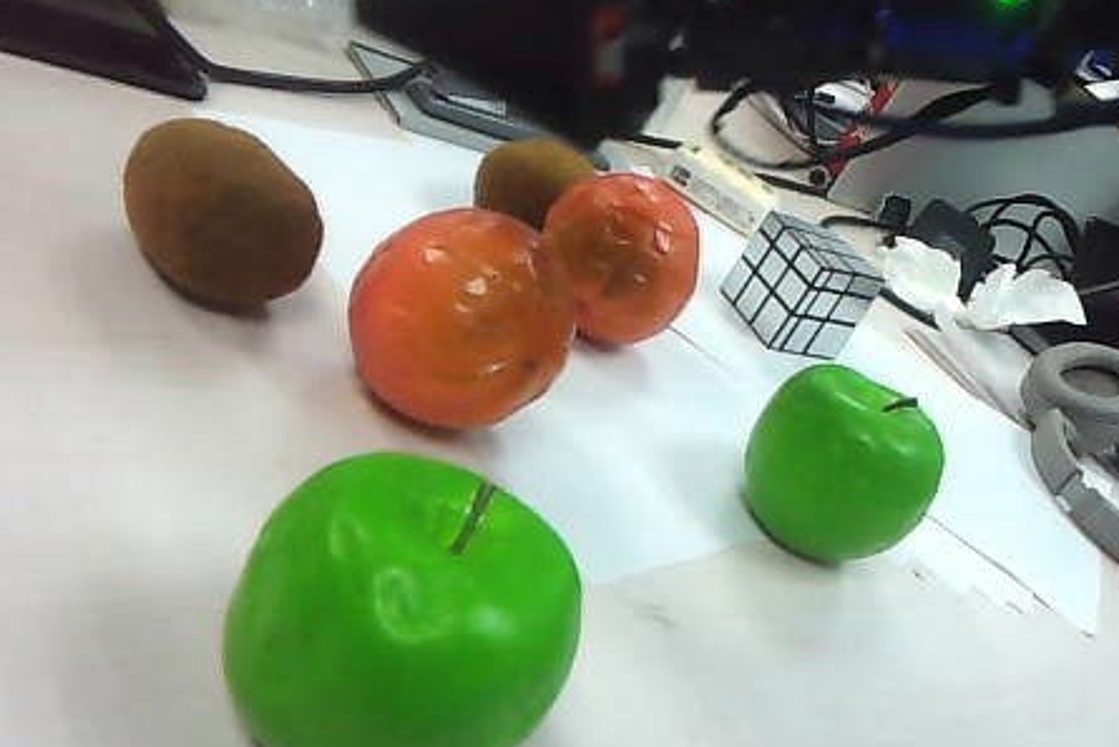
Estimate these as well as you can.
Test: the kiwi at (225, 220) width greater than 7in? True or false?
False.

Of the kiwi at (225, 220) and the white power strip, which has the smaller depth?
The kiwi.

